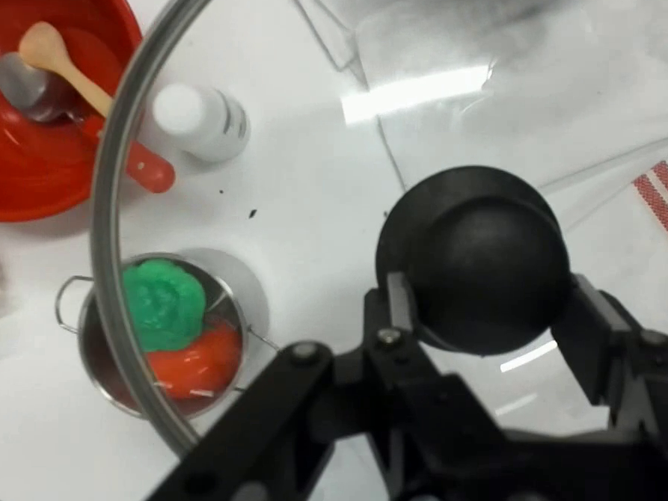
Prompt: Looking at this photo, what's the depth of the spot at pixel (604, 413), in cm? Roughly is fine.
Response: about 35cm

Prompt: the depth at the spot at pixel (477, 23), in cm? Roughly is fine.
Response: about 35cm

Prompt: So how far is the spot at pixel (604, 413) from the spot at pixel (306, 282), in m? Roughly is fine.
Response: about 0.22m

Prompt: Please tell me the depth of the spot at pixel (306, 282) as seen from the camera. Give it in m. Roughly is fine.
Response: about 0.38m

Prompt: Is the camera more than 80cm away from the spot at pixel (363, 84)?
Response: nope

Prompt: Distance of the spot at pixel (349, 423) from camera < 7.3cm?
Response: nope

